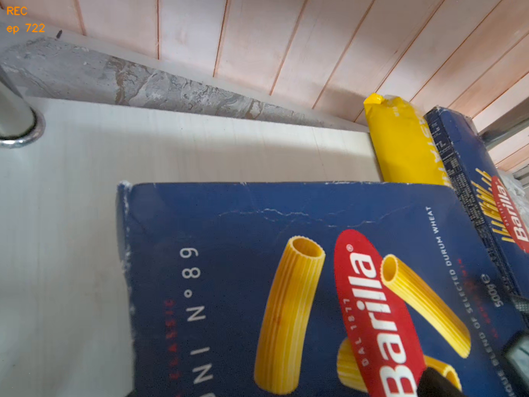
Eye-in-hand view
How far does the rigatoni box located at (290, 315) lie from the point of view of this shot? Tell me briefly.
Depth: 10 cm.
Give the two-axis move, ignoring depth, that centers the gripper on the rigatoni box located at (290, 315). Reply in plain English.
0 cm right and 2 cm up in the end effector's frame.
